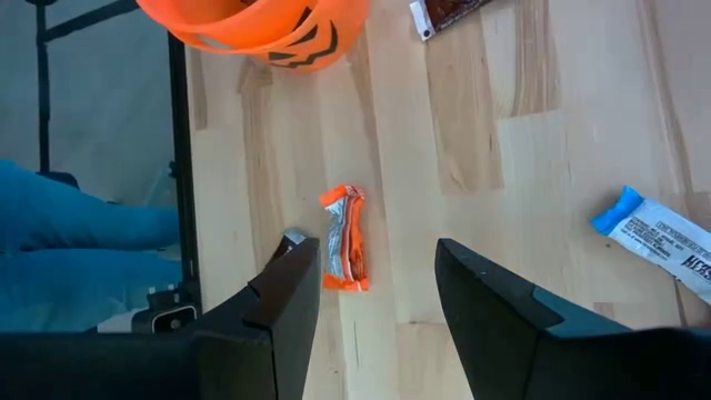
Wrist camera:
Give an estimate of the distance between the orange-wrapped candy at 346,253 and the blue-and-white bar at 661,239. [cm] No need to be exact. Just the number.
19

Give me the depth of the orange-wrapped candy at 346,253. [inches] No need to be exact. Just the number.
11

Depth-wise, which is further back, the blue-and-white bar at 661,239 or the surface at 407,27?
surface at 407,27

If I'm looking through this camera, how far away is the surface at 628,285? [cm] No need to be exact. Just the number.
22

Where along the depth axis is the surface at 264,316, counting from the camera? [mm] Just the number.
64

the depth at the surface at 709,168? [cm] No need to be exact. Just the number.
21

